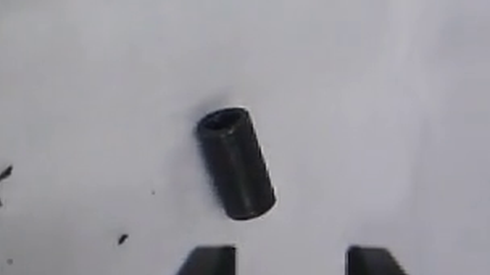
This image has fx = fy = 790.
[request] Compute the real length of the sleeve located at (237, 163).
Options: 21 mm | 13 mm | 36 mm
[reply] 36 mm
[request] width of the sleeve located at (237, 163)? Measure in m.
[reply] 0.018 m
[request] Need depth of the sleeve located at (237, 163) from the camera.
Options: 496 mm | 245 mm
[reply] 245 mm
